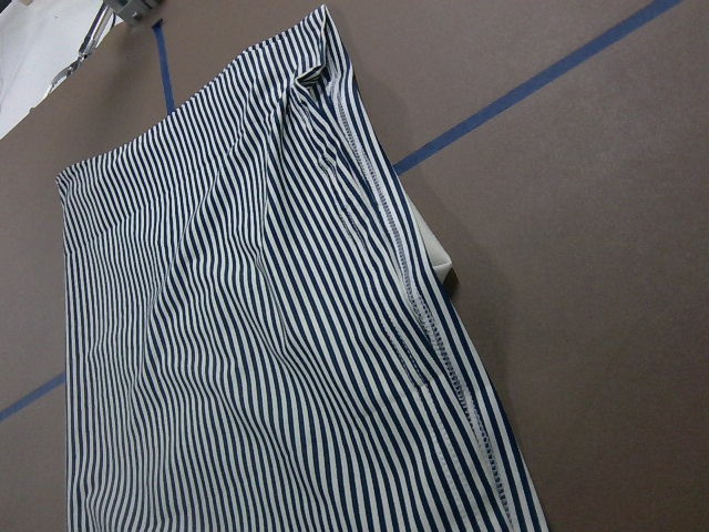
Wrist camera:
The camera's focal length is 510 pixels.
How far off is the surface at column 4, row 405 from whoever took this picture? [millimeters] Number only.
483

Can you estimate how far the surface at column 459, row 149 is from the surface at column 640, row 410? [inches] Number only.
7.1

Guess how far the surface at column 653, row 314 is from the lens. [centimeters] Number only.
24.2

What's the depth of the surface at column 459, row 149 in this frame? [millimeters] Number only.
325

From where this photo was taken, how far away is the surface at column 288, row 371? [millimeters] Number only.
336

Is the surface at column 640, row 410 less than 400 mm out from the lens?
yep

